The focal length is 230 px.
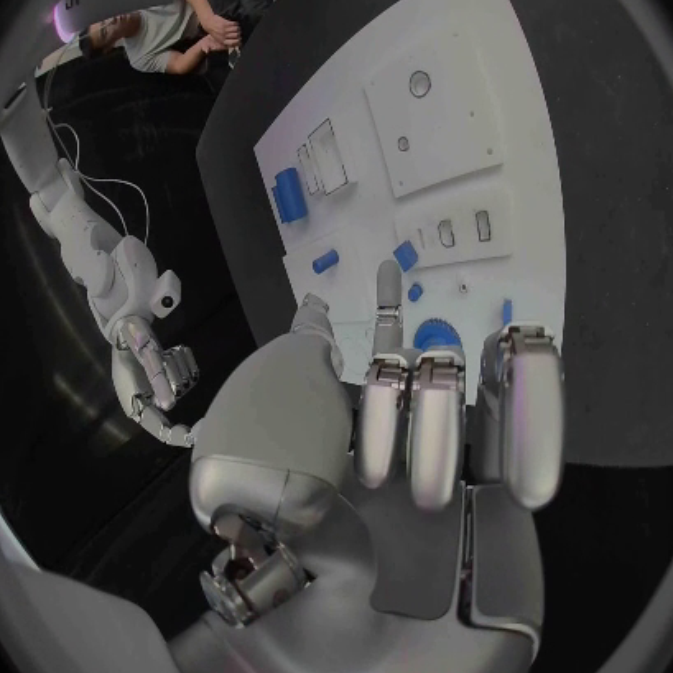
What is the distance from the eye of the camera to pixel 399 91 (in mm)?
158

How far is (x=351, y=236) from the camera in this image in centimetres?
27.2

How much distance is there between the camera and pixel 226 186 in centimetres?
42.5

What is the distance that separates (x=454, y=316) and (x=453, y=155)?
0.14 meters

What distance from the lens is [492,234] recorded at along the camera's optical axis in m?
0.17

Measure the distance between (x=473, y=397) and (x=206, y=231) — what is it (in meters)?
1.18

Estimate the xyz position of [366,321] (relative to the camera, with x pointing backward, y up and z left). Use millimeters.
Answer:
(-318, 17, -42)

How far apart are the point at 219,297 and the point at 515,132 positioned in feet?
3.90

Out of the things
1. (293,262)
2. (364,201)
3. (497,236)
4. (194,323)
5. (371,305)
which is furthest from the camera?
(194,323)

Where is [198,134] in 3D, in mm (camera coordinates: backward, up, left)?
(-824, 800, 701)

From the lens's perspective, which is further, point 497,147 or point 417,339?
point 417,339

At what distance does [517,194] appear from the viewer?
141 mm

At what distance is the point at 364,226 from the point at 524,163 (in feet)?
0.60

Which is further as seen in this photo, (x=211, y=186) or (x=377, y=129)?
(x=211, y=186)

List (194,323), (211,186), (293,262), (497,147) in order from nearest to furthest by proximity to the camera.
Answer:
1. (497,147)
2. (293,262)
3. (211,186)
4. (194,323)

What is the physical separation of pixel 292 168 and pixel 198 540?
117.3cm

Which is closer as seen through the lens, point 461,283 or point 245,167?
point 461,283

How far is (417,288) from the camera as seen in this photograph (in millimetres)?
243

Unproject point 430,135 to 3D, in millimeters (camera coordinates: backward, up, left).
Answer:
(-162, 146, -84)

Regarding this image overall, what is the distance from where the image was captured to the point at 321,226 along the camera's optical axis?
303mm

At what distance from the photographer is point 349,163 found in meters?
0.23

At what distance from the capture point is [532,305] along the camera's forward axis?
0.17 m

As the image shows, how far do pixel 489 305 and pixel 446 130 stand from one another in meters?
0.14
